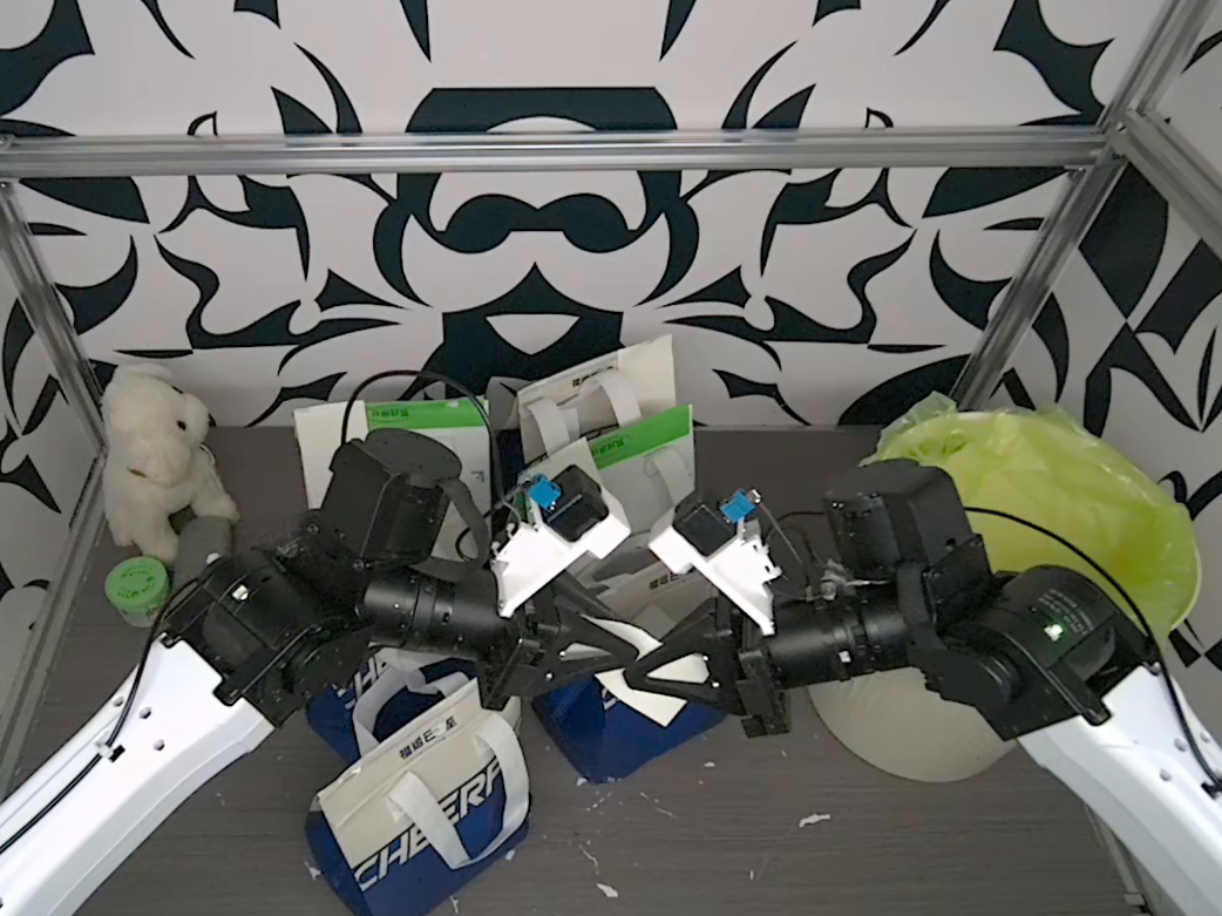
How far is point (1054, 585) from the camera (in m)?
0.46
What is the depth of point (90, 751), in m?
0.42
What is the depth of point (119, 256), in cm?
107.3
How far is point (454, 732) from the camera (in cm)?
69.9
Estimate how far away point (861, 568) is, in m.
0.51
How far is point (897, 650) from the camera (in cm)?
51.6
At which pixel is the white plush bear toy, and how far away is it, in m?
(160, 461), 0.979 m
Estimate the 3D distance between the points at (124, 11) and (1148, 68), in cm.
101.3
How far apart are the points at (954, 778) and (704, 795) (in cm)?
26.0
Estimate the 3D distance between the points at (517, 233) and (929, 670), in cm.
75.4
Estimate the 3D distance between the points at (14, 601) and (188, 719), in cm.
73.9
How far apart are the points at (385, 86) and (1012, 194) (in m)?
0.72
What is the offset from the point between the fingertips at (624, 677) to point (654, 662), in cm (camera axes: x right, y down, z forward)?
1.7, -1.4, -2.0
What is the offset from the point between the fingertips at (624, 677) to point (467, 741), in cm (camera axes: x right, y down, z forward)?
-11.0, 7.1, 11.1
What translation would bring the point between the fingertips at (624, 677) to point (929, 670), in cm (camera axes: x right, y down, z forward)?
14.7, -2.5, -12.1
